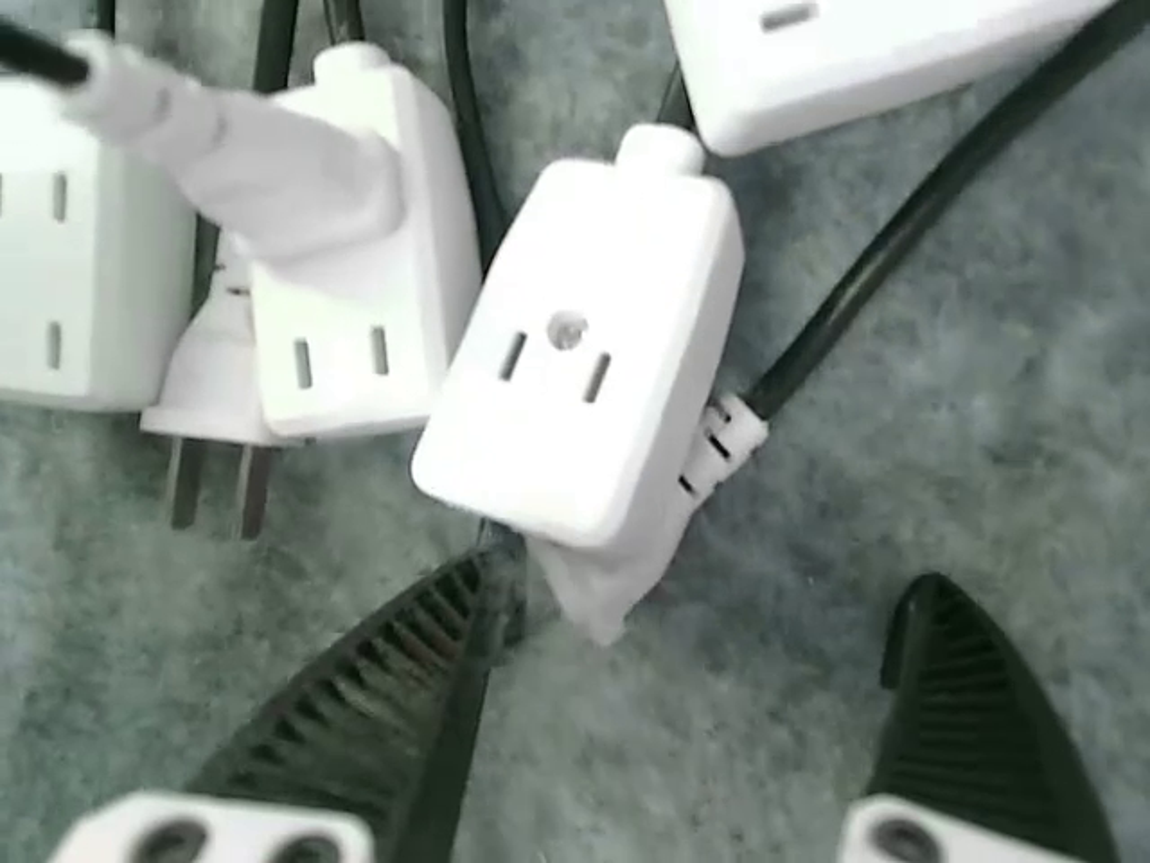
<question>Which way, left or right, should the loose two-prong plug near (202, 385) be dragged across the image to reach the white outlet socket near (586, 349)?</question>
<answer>right</answer>
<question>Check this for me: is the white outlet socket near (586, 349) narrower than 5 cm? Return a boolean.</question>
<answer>True</answer>
